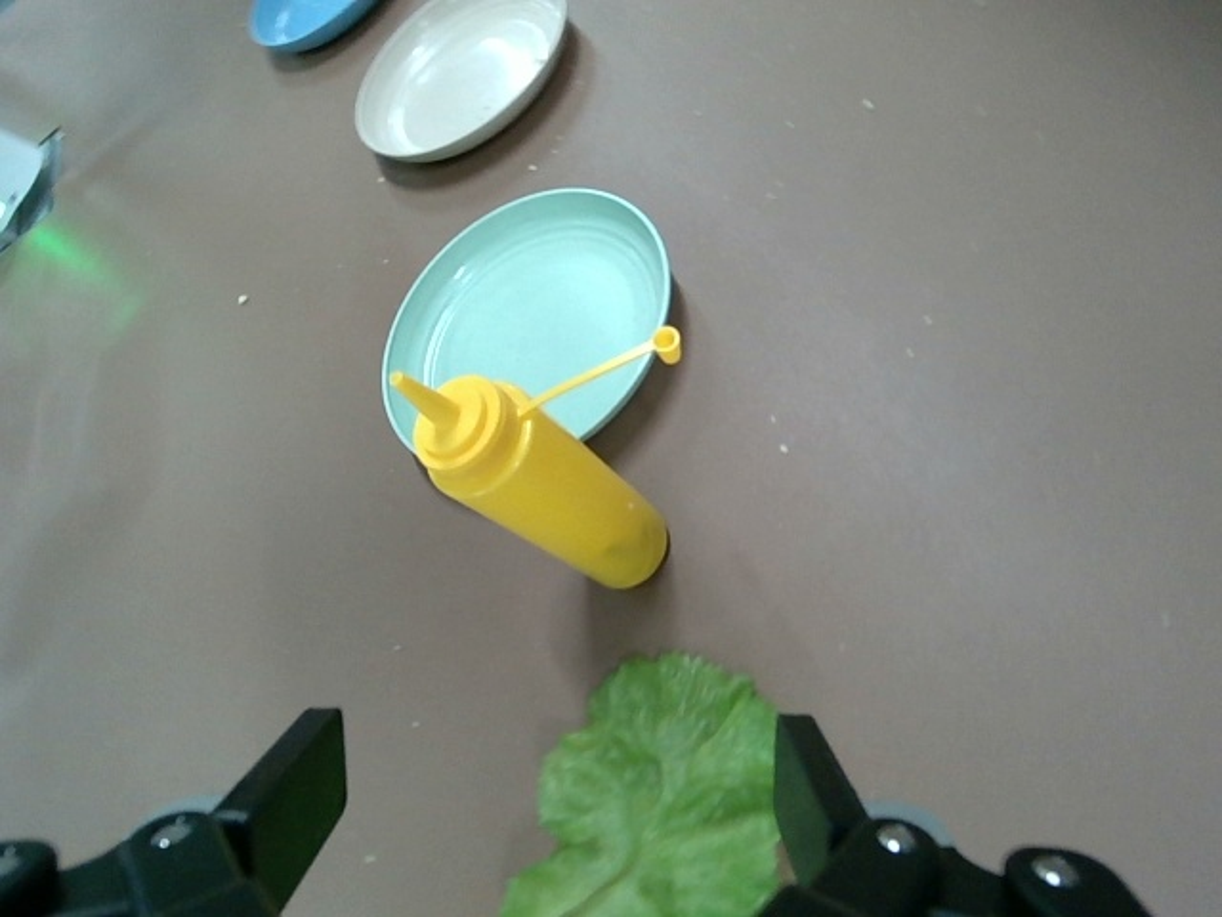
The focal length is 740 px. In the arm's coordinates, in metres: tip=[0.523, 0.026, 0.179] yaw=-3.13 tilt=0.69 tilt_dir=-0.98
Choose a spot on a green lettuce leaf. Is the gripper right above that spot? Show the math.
Green lettuce leaf: at (655, 797)
Spot straight below the gripper: (758, 764)
Gap right in the image ≈ -0.046 m
Gap up in the image ≈ -0.011 m
Image right, in the arm's axes = (cos(yaw), sin(yaw)) = (cos(-3.13), sin(-3.13)) = (-1.000, -0.012)
Image up, in the arm's axes = (-sin(yaw), cos(yaw)) = (0.012, -1.000)
Move = gap right · image right + gap up · image up = -0.046 · (-1.000, -0.012) + (-0.011) · (0.012, -1.000) = (0.046, 0.012) m
New position = tip + move = (0.523, 0.026) + (0.046, 0.012) = (0.569, 0.038) m
Length of the move = √(0.046² + 0.012²) = 0.048 m
Lined up (within 0.02 m)? 0.048 ≥ 0.02, so no
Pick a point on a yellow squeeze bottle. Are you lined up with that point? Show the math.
Yellow squeeze bottle: at (493, 453)
Spot straight below the gripper: (758, 764)
Gap right in the image ≈ -0.048 m
Gap up in the image ≈ 0.096 m
Image right, in the arm's axes = (cos(yaw), sin(yaw)) = (cos(-3.13), sin(-3.13)) = (-1.000, -0.012)
Image up, in the arm's axes = (-sin(yaw), cos(yaw)) = (0.012, -1.000)
Move = gap right · image right + gap up · image up = -0.048 · (-1.000, -0.012) + 0.096 · (0.012, -1.000) = (0.049, -0.095) m
New position = tip + move = (0.523, 0.026) + (0.049, -0.095) = (0.572, -0.069) m
Length of the move = √(0.049² + (-0.095)²) = 0.107 m
Lined up (within 0.02 m)? 0.107 ≥ 0.02, so no
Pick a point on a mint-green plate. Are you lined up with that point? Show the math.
Mint-green plate: at (554, 285)
Spot straight below the gripper: (758, 764)
Gap right in the image ≈ -0.105 m
Gap up in the image ≈ 0.289 m
Image right, in the arm's axes = (cos(yaw), sin(yaw)) = (cos(-3.13), sin(-3.13)) = (-1.000, -0.012)
Image up, in the arm's axes = (-sin(yaw), cos(yaw)) = (0.012, -1.000)
Move = gap right · image right + gap up · image up = -0.105 · (-1.000, -0.012) + 0.289 · (0.012, -1.000) = (0.108, -0.288) m
New position = tip + move = (0.523, 0.026) + (0.108, -0.288) = (0.631, -0.262) m
Length of the move = √(0.108² + (-0.288)²) = 0.308 m
Lined up (within 0.02 m)? 0.308 ≥ 0.02, so no
